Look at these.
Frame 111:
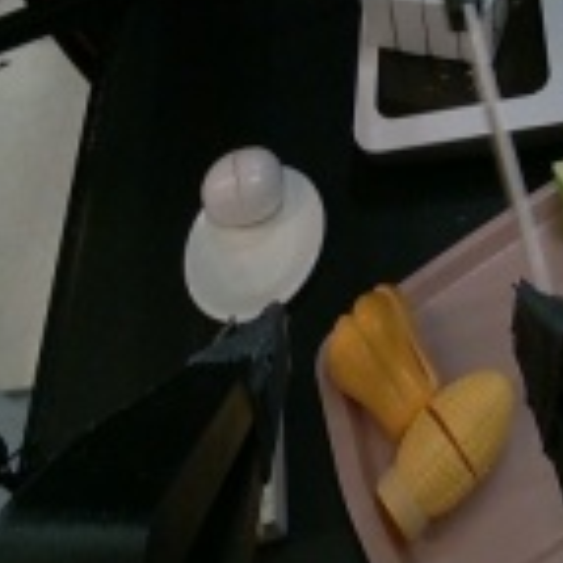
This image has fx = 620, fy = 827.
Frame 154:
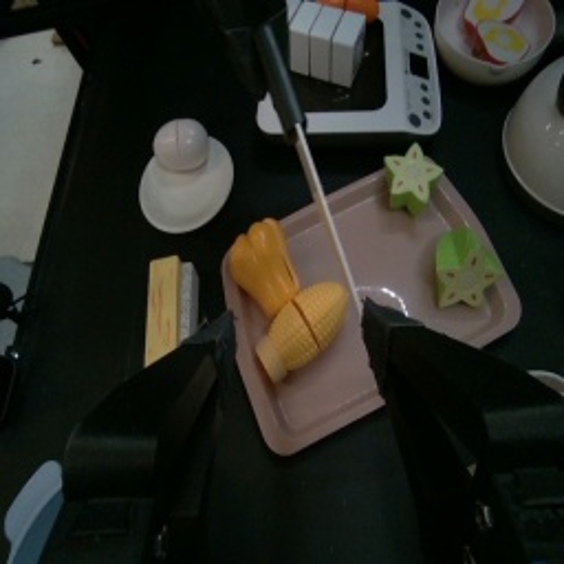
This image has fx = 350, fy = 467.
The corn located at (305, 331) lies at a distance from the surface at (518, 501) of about 179 mm.
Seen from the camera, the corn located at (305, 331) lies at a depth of 245 mm.
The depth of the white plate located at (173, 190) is 344 mm.
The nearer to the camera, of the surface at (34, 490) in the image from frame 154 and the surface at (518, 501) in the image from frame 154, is the surface at (518, 501) in the image from frame 154.
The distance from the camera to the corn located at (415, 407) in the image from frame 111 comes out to 302 mm.
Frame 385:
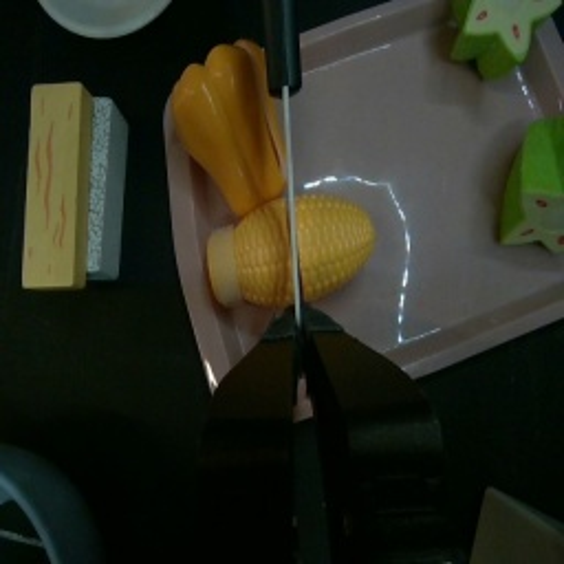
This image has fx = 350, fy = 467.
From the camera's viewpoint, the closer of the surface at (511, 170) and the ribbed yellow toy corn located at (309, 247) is the ribbed yellow toy corn located at (309, 247).
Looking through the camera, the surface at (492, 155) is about 187 mm away.
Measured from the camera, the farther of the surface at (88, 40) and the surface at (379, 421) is the surface at (88, 40).
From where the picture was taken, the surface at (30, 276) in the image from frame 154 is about 337 mm away.
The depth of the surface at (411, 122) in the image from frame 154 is 324 mm.
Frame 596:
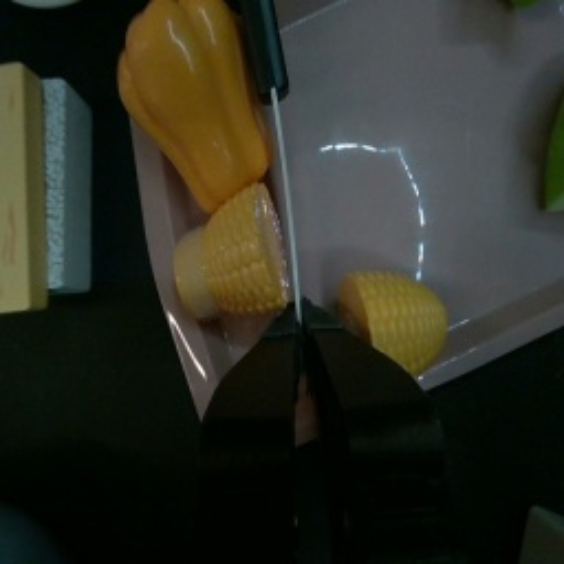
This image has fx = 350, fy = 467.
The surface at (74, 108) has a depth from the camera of 145 mm.
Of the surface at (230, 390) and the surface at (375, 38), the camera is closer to the surface at (230, 390).
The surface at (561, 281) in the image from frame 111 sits 333 mm from the camera.
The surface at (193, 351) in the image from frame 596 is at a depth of 140 mm.
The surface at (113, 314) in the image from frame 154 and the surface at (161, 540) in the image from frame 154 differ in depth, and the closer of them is the surface at (161, 540) in the image from frame 154.
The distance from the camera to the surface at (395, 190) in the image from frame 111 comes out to 402 mm.
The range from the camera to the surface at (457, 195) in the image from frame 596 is 150 mm.
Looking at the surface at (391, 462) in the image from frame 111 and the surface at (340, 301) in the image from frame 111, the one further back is the surface at (340, 301) in the image from frame 111.
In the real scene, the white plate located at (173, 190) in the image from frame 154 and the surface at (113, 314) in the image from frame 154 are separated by 105 mm, point to point.
